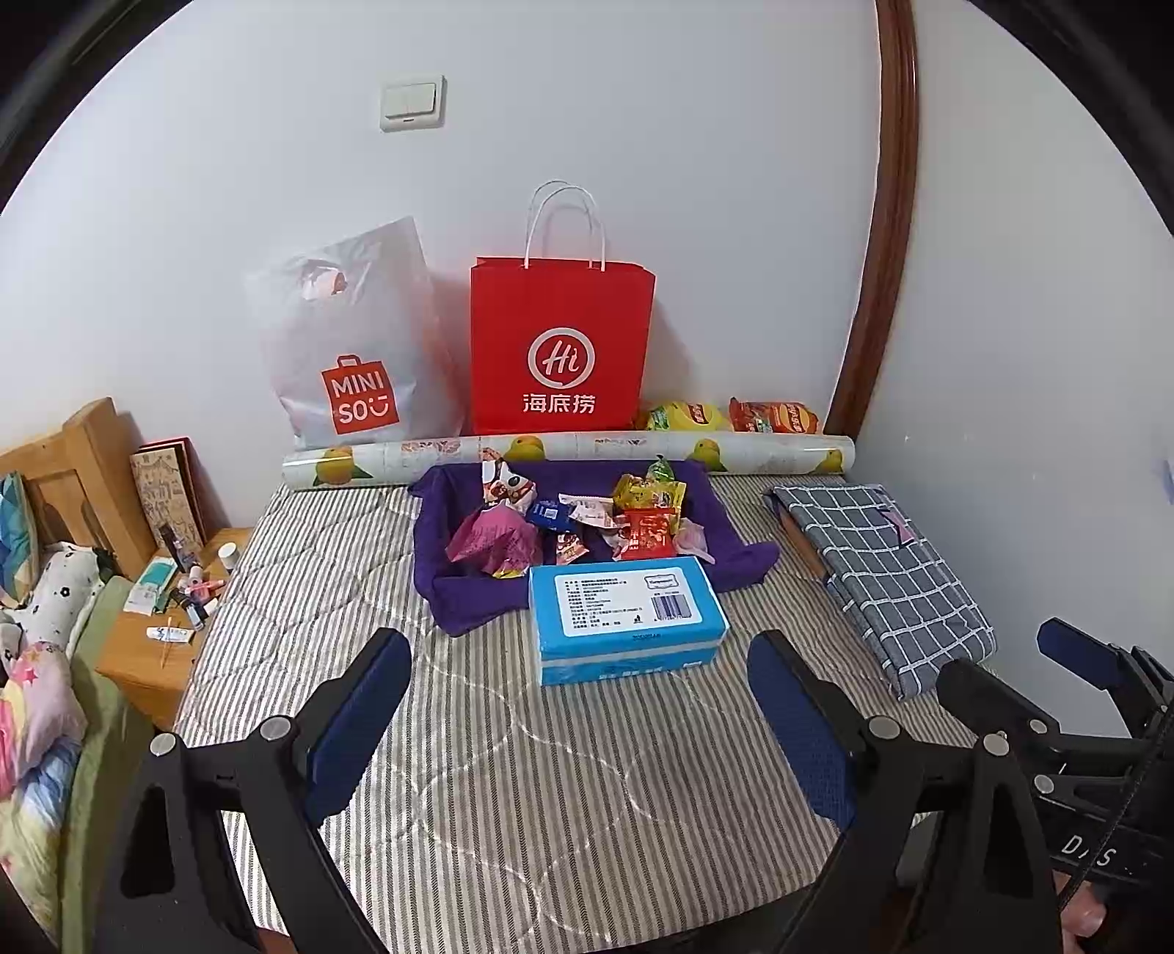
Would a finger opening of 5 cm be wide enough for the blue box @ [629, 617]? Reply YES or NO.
NO
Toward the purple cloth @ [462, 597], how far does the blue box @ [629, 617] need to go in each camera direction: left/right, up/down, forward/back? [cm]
left by 14.4 cm, up by 0.7 cm, forward by 4.0 cm
